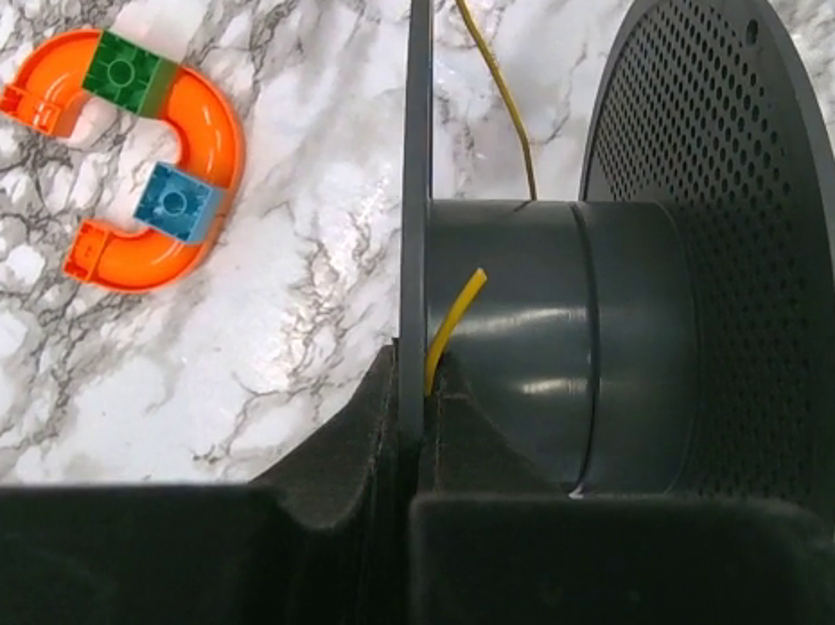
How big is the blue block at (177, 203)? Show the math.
True span ~ 3.5 cm
Endpoints: (146, 188), (212, 220)
Apparent span = sqrt((212 - 146)**2 + (220 - 188)**2) = 73 px
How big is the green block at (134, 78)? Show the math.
True span ~ 3.8 cm
Endpoints: (93, 59), (166, 93)
Apparent span = sqrt((166 - 93)**2 + (93 - 59)**2) = 81 px
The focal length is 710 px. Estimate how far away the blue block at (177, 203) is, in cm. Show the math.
Distance from the camera = focal length * true span / apparent span = 710 * 3.5 / 73 = 34.0 cm
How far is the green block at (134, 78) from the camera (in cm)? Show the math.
Distance from the camera = focal length * true span / apparent span = 710 * 3.8 / 81 = 33.3 cm
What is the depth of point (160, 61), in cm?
34.0
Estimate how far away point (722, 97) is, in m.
0.144
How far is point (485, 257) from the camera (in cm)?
16.2
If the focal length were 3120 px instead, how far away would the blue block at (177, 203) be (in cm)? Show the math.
Distance from the camera = focal length * true span / apparent span = 3120 * 3.5 / 73 = 149.6 cm
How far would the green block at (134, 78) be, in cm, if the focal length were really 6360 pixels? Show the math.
Distance from the camera = focal length * true span / apparent span = 6360 * 3.8 / 81 = 298.4 cm
